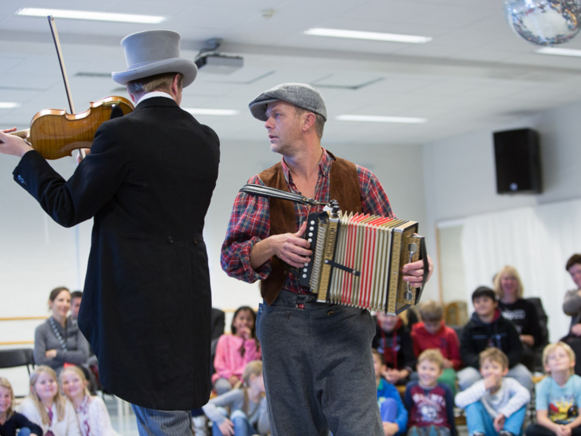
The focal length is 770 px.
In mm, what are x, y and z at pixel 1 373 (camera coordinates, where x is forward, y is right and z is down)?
(9983, -3781, 2029)

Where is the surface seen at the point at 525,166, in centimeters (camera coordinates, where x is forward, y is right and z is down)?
(1088, 332, -73)

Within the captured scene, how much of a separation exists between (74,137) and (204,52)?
5304 mm

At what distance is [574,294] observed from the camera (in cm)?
694

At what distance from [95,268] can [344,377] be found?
2.97 ft

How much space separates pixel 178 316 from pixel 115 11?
4767 millimetres

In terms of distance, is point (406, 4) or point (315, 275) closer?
point (315, 275)

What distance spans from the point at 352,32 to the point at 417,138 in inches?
230

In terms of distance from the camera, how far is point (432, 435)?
225 inches

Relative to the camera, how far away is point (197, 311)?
2.13 metres

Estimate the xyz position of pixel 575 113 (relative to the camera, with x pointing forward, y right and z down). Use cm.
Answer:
(1055, 391, -144)

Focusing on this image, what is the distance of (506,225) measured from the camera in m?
11.6

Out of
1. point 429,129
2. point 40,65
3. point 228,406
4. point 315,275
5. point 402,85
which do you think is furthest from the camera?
point 429,129

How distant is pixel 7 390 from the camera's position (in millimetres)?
5358

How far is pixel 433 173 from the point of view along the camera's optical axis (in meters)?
13.3

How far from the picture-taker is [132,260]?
2.04 meters

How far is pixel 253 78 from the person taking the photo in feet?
28.3

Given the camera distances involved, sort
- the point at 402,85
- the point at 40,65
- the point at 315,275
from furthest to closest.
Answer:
the point at 402,85
the point at 40,65
the point at 315,275

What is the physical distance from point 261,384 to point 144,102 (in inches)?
169

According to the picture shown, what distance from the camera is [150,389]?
2.03 m

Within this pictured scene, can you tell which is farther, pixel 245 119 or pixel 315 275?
pixel 245 119

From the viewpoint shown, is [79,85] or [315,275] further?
[79,85]

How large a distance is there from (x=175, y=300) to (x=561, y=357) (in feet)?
14.7
